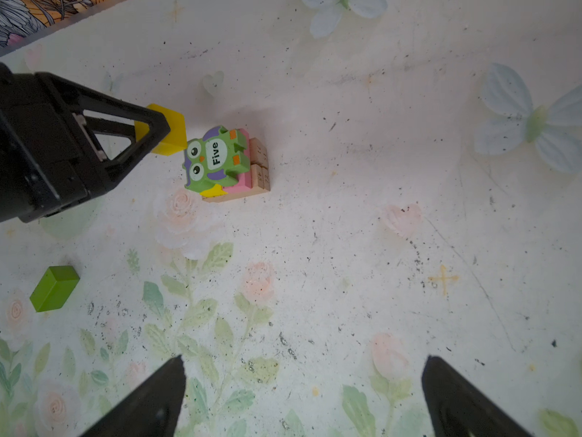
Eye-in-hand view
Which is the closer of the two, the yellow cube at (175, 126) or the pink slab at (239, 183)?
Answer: The yellow cube
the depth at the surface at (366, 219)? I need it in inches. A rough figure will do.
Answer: 10 in
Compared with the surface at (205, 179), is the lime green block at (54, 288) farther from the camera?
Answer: Yes
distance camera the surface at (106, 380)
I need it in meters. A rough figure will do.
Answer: 0.36 m
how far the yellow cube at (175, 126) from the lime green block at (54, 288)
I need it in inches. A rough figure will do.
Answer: 13 in
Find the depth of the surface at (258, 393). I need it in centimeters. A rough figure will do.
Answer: 28 cm
